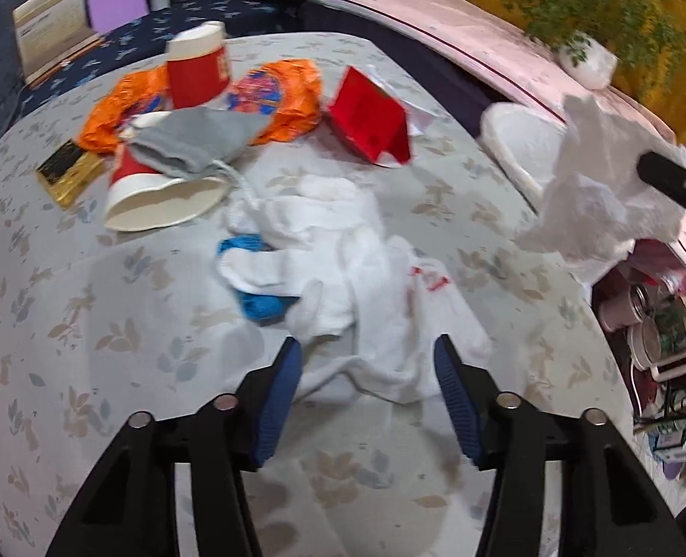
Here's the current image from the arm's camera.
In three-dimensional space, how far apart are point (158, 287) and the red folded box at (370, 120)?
20.0 cm
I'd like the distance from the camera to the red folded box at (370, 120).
22.7 cm
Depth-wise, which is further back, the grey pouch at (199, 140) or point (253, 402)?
the grey pouch at (199, 140)
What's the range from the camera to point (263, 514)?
12.3 cm
